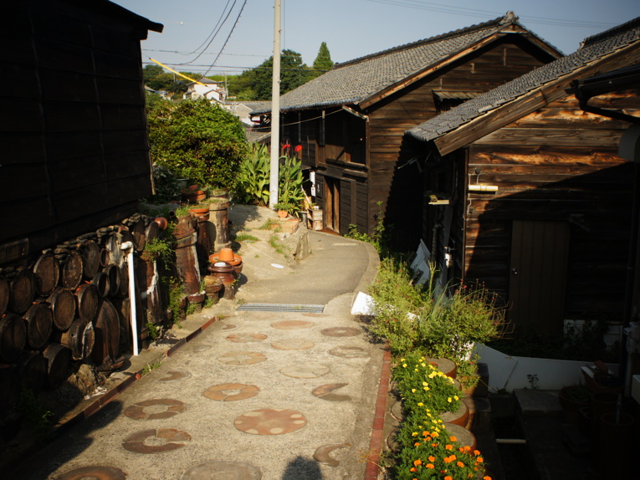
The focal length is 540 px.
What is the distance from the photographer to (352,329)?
948cm

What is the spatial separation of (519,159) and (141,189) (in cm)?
628

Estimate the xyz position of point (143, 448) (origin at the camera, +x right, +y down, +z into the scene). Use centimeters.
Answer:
(-179, 212, 546)

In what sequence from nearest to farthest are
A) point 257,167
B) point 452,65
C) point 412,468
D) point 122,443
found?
point 412,468 < point 122,443 < point 452,65 < point 257,167

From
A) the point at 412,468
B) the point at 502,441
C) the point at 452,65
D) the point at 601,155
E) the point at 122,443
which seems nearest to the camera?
the point at 412,468

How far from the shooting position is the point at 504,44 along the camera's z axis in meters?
17.8

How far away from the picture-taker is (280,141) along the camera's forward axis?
2944 cm

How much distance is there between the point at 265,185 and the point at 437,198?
10.9m

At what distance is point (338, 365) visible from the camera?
7.75 meters

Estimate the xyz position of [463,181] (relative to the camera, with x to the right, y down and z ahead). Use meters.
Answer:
(2.55, -1.05, 9.69)

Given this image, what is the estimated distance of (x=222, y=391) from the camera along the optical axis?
22.5 ft

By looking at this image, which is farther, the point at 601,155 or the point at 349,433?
the point at 601,155

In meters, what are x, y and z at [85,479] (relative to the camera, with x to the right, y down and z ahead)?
(-2.13, 2.18, 4.89)

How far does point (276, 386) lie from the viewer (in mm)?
7015

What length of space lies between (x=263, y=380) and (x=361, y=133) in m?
12.7

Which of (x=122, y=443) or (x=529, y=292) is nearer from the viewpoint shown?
(x=122, y=443)

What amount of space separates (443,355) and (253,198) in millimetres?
13997

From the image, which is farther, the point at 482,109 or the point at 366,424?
the point at 482,109

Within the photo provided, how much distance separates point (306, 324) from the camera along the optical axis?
9763 mm

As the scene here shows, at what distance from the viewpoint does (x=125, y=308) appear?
749cm

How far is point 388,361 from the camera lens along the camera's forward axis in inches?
309

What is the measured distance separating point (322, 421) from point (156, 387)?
2312mm

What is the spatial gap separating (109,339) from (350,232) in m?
14.4
